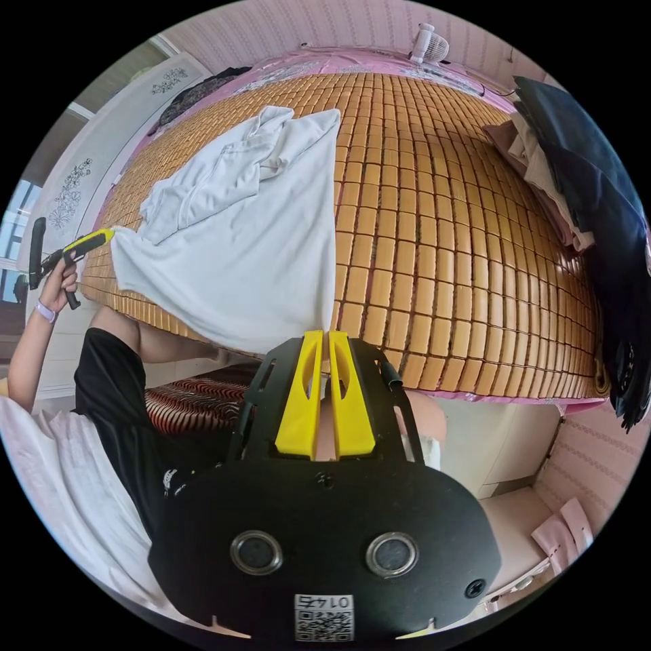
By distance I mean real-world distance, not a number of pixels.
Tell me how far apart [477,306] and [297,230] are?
239 mm

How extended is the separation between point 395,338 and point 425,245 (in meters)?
0.119

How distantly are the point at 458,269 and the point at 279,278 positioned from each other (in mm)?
215

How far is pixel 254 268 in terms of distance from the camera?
216 mm

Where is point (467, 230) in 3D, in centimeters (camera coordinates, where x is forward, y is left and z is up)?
(18.8, -18.6, 13.1)

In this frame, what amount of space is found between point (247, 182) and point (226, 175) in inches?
2.98

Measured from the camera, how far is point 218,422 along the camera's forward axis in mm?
269

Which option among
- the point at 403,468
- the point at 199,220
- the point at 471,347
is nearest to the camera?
the point at 403,468

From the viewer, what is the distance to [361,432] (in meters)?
0.062

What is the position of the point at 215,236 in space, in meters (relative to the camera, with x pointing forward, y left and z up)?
(0.231, 0.162, 0.138)

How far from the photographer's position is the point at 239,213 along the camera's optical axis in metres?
0.229

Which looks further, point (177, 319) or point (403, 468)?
point (177, 319)

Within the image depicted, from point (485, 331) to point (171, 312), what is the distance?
44.3cm

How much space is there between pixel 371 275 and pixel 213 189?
30.4cm

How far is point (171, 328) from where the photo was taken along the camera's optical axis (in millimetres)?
258

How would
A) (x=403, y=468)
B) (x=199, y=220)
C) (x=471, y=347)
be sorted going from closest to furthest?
(x=403, y=468)
(x=471, y=347)
(x=199, y=220)

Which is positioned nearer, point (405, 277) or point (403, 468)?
point (403, 468)

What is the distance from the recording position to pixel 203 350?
0.718 meters

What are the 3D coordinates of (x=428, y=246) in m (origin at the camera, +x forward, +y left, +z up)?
(0.199, -0.124, 0.103)

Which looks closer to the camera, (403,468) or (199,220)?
(403,468)

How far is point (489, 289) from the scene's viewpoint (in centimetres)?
18.5

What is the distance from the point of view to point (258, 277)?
21.4 cm

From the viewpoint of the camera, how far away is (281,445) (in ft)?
0.191
